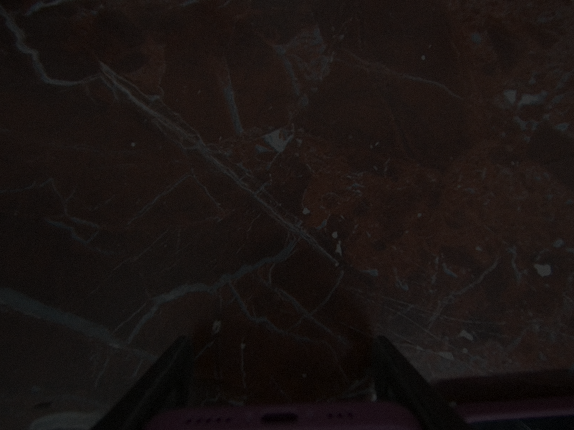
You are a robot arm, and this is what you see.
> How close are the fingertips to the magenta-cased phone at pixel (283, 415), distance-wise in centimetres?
Around 3.9cm, I'd say.
